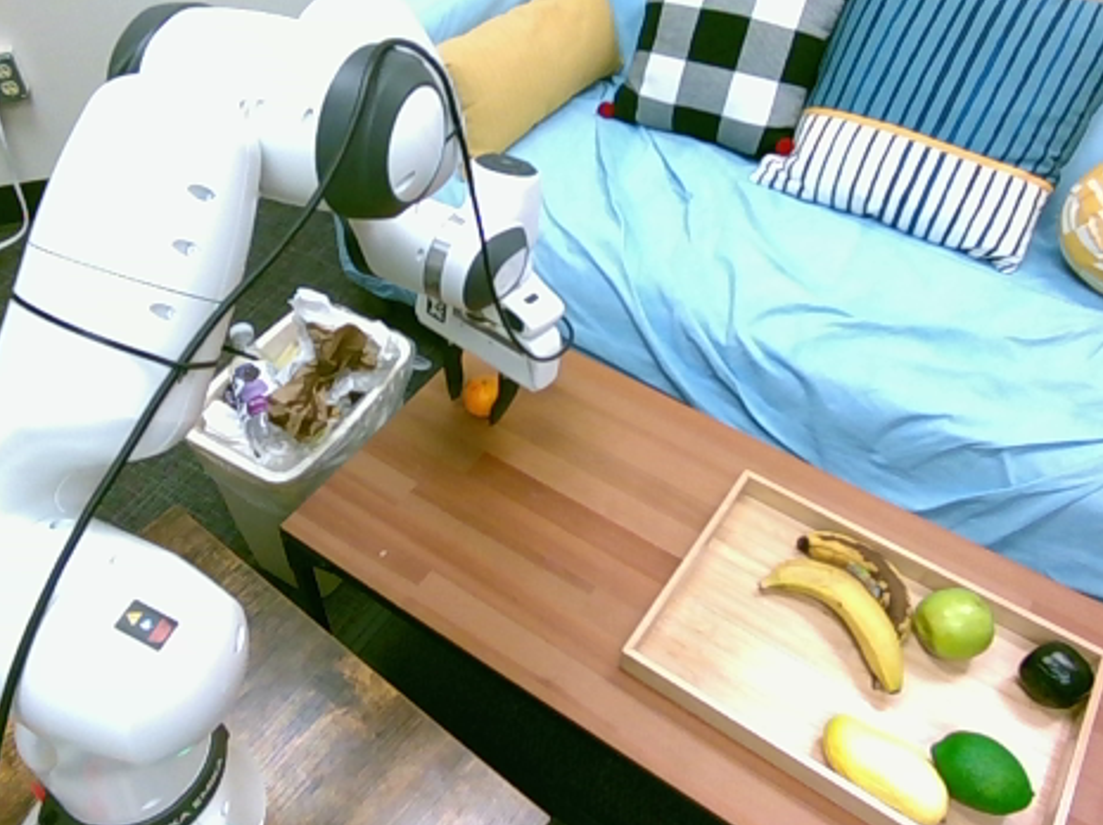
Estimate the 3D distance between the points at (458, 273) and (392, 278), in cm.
8.0
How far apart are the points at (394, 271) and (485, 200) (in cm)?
11.7
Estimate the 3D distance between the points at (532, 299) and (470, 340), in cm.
11.2
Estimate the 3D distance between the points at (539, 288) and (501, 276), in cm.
14.4
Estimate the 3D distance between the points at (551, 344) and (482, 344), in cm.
9.3
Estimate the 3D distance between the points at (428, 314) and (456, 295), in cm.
22.3
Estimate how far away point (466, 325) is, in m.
1.146
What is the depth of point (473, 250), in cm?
94.4
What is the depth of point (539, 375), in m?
1.098
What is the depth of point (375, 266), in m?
0.985
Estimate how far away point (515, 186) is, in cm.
98.1
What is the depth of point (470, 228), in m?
0.955
